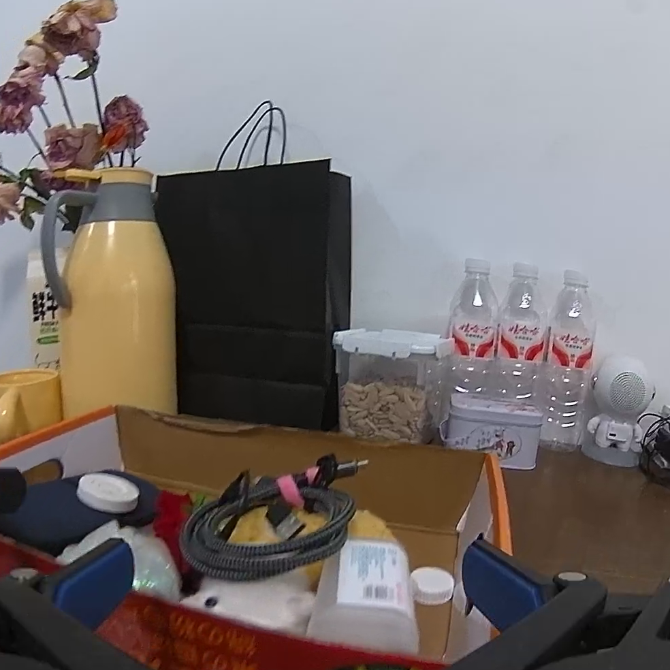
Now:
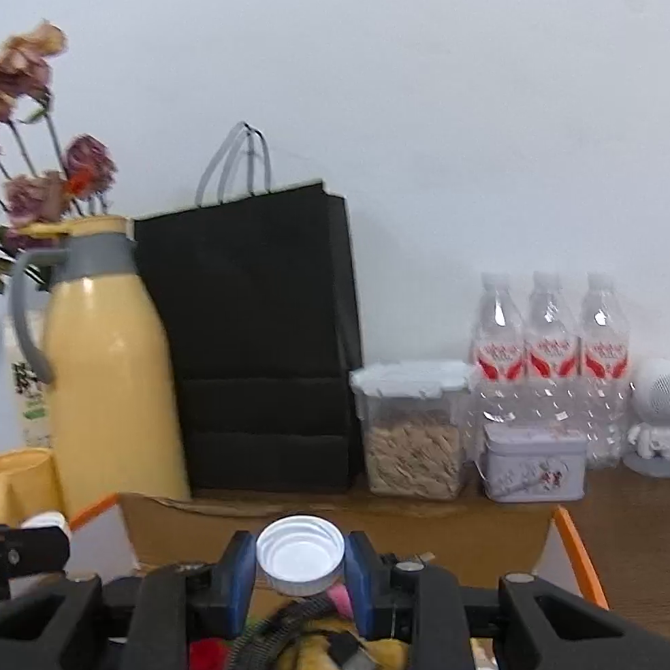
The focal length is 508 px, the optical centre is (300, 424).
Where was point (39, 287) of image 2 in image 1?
[64, 227]
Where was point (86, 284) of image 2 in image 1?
[110, 226]
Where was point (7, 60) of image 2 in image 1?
[63, 22]
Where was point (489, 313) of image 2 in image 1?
[469, 295]
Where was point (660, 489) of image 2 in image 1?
[613, 477]
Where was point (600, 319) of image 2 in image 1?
[574, 312]
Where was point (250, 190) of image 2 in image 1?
[264, 160]
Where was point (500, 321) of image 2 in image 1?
[478, 303]
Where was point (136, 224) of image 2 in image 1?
[160, 179]
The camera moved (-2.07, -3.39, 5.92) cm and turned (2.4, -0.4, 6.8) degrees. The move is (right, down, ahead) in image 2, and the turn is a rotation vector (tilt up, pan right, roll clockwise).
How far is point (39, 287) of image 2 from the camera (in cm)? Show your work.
Same point in image 1: (64, 227)
Lens distortion: too large to triangulate
Estimated depth: about 58.4 cm
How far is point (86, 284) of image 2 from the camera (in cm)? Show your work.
Same point in image 1: (110, 226)
Lens distortion: too large to triangulate
Estimated depth: about 44.3 cm
